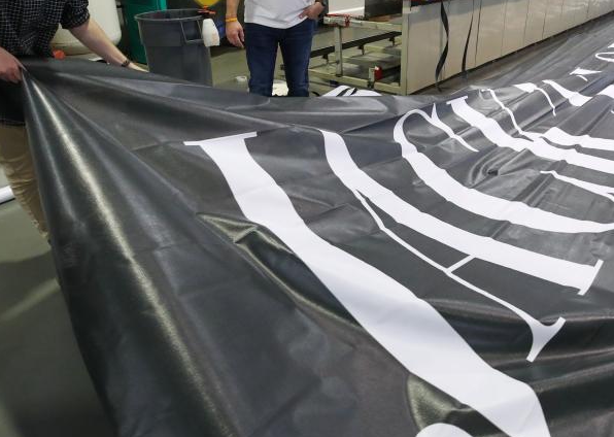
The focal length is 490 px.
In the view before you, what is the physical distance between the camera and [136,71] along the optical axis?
4.80ft

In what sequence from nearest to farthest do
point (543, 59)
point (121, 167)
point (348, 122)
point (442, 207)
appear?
point (121, 167)
point (442, 207)
point (348, 122)
point (543, 59)

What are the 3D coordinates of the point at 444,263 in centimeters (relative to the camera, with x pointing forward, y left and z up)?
(119, -33, -11)

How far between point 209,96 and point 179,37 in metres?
1.04

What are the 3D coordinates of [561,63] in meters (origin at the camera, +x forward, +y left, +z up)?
(2.88, -1.55, 0.94)

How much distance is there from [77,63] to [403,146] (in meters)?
1.06

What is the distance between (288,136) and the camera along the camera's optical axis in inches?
59.3

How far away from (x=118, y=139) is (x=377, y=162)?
2.60 feet

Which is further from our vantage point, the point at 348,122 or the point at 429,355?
the point at 348,122

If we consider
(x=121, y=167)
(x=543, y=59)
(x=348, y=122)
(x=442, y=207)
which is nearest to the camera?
(x=121, y=167)

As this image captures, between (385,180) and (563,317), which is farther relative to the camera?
(385,180)

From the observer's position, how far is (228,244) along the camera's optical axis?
1048mm

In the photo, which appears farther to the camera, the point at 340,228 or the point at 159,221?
the point at 340,228

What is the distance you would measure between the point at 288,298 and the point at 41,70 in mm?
929

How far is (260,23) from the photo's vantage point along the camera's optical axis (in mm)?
2361

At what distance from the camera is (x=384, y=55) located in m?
3.71

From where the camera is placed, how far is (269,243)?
3.64ft

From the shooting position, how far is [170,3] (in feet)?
13.1

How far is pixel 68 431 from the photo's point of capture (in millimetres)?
1229

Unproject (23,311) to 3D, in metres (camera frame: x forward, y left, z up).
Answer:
(1.61, 0.90, -0.29)

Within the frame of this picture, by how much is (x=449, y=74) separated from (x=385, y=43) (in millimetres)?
890

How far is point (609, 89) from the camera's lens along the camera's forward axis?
2491 mm

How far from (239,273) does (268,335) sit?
15 centimetres
